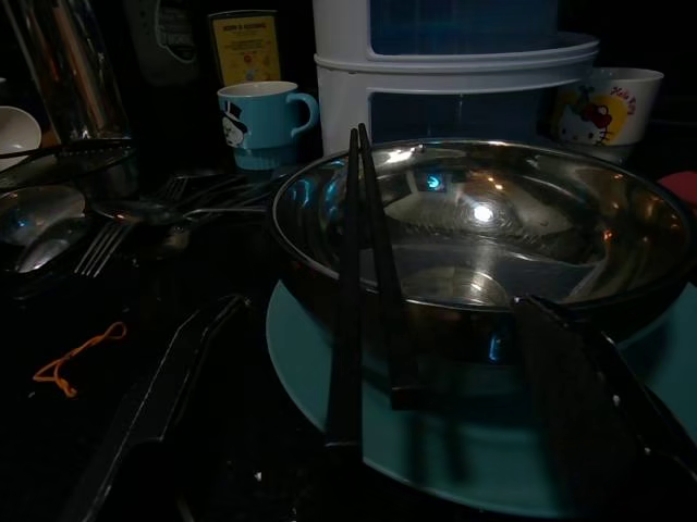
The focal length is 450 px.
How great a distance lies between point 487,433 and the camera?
16.6 centimetres

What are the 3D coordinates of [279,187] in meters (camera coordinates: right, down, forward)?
(-0.032, -0.031, 0.206)

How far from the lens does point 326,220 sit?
22.0cm

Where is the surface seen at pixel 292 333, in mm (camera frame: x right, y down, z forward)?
(-26, 39, 213)

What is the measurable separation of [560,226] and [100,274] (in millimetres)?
292

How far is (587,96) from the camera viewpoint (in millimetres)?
417

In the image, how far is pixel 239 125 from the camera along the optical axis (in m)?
0.469

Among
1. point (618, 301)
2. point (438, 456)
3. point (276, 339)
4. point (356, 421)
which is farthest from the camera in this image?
point (276, 339)

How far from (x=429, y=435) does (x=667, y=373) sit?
10.7cm

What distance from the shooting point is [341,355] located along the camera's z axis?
3.48 inches

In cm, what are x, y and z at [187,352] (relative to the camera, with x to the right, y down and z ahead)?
(-2.8, 1.8, 7.7)

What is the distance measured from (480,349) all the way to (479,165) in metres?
0.141

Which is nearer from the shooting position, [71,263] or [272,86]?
[71,263]

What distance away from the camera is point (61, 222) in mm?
356

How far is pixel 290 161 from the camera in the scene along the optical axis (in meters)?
0.491

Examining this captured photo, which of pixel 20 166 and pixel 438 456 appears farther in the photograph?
pixel 20 166

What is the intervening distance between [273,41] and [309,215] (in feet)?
1.287

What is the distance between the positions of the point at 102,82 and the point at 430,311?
46.5 cm

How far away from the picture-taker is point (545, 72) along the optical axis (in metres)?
0.319

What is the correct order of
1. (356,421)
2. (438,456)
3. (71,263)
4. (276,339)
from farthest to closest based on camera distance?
(71,263) > (276,339) > (438,456) > (356,421)

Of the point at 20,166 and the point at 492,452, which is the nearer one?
the point at 492,452

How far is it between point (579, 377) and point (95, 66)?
0.511 meters

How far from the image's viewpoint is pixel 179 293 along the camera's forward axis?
28.5 centimetres
